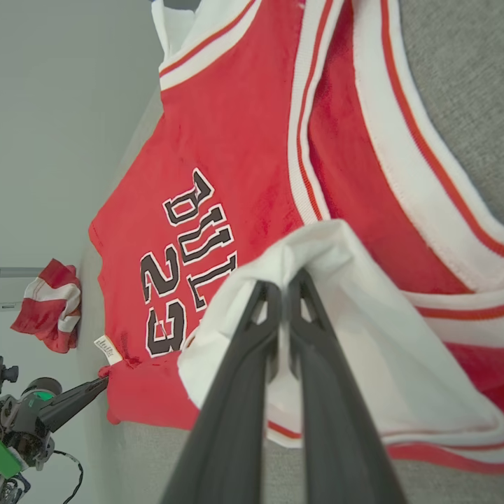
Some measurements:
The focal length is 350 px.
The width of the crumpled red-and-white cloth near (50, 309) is 0.095 m.
